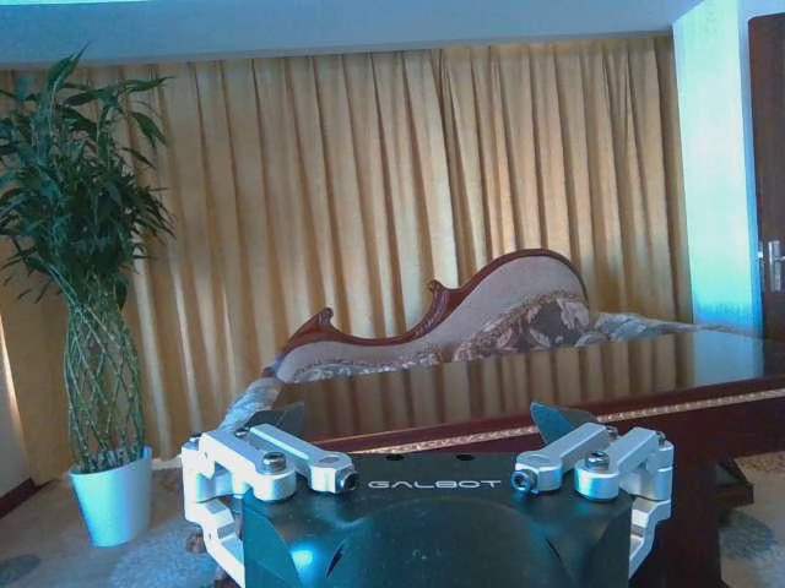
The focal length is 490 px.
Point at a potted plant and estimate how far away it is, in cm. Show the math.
Location: (77, 213)
Edge pixels: (85, 85), (85, 518)
Apparent size = 518 − 85 = 433 px
Physical size ≈ 189.0 cm
Depth = focal length × physical size / apparent size = 490 × 189.0 / 433 = 213.9 cm
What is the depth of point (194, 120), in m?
2.772
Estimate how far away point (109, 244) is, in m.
2.079
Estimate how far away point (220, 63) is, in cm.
277.3
